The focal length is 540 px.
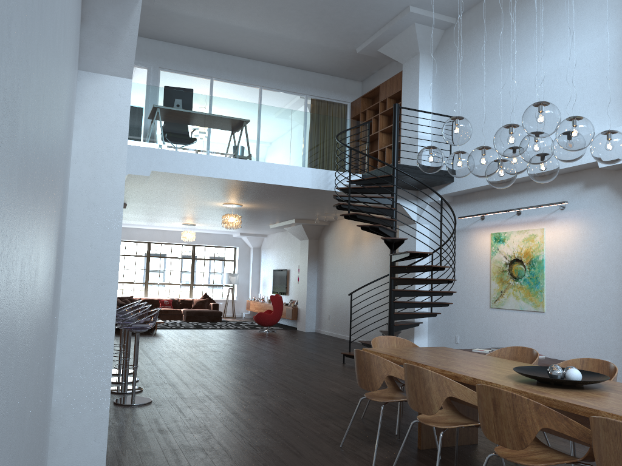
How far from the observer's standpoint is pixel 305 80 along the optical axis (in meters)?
12.7

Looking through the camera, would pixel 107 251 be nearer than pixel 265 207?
Yes

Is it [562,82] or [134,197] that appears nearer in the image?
[562,82]

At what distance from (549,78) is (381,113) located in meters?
4.36

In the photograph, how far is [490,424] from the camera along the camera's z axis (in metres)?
2.98

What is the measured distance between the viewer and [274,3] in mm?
9714

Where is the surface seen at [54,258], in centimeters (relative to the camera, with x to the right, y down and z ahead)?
(-91, 9, 192)

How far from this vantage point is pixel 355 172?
9811 millimetres

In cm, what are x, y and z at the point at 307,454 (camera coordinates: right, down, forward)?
(-3, 176, 429)

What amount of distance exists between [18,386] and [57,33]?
776 mm

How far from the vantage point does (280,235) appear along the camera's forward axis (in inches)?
706

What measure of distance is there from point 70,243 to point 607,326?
6.36 meters

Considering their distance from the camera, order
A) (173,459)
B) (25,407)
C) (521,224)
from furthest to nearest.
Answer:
(521,224) > (173,459) > (25,407)

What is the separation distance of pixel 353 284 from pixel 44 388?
37.0 ft

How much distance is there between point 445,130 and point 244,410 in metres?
3.48

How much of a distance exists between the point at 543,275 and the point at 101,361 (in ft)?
21.2

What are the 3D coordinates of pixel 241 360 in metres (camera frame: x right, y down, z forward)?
(-1.18, 2.16, 9.16)

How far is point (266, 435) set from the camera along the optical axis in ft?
15.6

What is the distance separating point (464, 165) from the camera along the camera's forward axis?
4.64 m

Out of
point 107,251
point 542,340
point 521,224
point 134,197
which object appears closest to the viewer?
point 107,251

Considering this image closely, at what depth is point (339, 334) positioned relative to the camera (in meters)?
13.5

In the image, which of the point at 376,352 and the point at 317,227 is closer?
the point at 376,352

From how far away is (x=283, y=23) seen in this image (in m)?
10.4
